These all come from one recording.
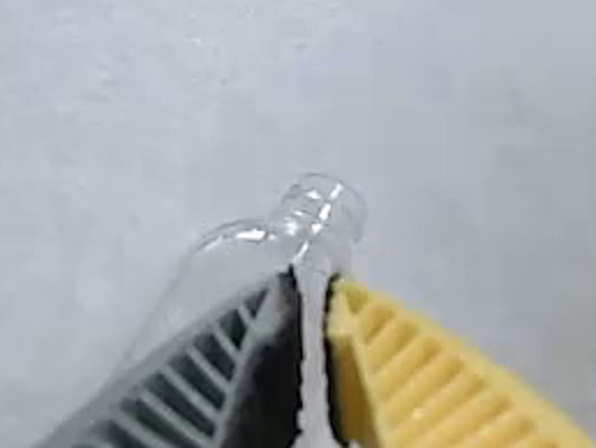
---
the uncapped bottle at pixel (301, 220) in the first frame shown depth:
26 cm
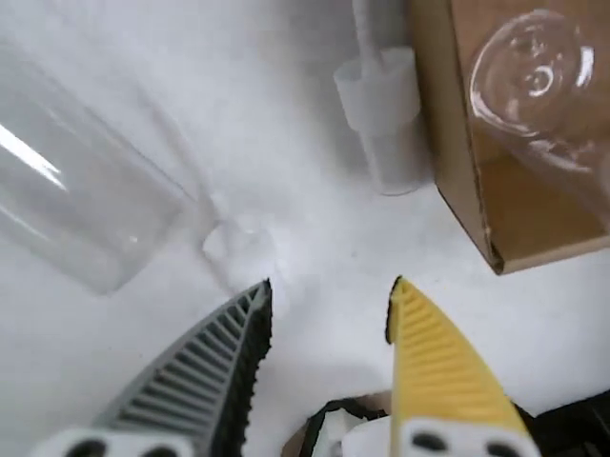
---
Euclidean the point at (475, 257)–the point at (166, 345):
14 cm
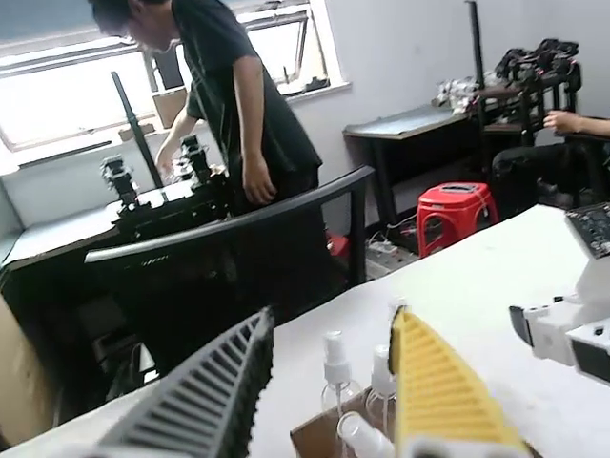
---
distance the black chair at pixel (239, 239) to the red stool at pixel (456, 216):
124 cm
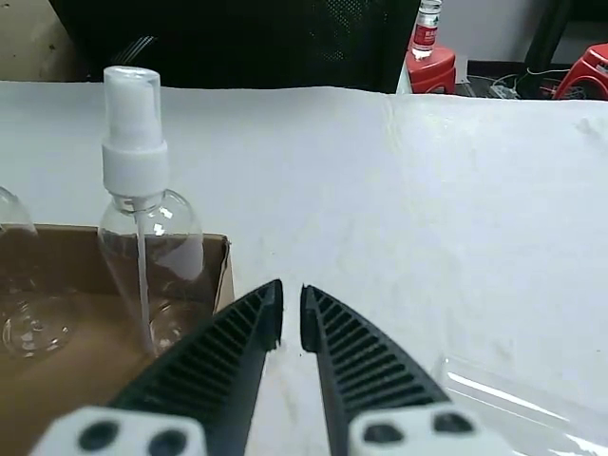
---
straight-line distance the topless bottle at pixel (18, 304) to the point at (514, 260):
31 cm
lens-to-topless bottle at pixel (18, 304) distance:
24 cm
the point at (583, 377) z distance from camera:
24 cm
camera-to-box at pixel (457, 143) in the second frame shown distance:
11 cm
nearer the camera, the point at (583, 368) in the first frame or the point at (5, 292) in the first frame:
The point at (583, 368) in the first frame
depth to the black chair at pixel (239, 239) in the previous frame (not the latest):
71 cm
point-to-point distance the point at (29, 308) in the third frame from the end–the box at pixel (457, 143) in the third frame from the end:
17 cm
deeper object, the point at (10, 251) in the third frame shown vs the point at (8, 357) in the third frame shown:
The point at (10, 251) in the third frame shown
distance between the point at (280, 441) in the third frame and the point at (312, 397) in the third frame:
7 cm
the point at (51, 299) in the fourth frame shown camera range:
25 cm
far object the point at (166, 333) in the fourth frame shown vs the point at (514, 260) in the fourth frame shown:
The point at (514, 260) in the fourth frame shown
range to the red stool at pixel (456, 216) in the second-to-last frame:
172 cm
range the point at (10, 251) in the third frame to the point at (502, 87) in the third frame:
218 cm
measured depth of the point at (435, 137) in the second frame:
13 cm
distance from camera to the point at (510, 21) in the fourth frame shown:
156 cm
